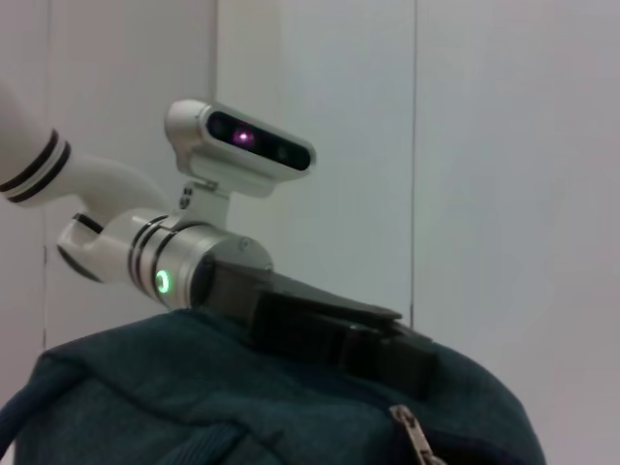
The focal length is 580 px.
[request] For this image, is the camera closer to the spot at (21, 224) or not, when compared with the spot at (439, 161)? Return a boolean.
[reply] False
[request] Camera distance of the spot at (566, 268)? In cm, please. Tell me briefly.
[reply] 51.8 cm, roughly.
[request] Estimate how far from the lens the spot at (46, 68) is. In cm, please. Answer in a sentence.
[reply] The depth is 113.3 cm.
[request] Please tell me the depth of the spot at (551, 420) as seen from the camera. In cm, please. Tell me briefly.
[reply] About 53.8 cm.
[request] Work out how far the spot at (590, 325) is from the camera's viewpoint. In cm, please. Answer in a sentence.
[reply] The depth is 50.0 cm.
[request] Depth estimate for the spot at (592, 257), please. In cm, please. Tell me briefly.
[reply] About 49.6 cm from the camera.
[request] Measure the straight-line distance from the spot at (551, 420) to the spot at (439, 161). In cm, please. Answer in a sentence.
[reply] They're about 28.6 cm apart.
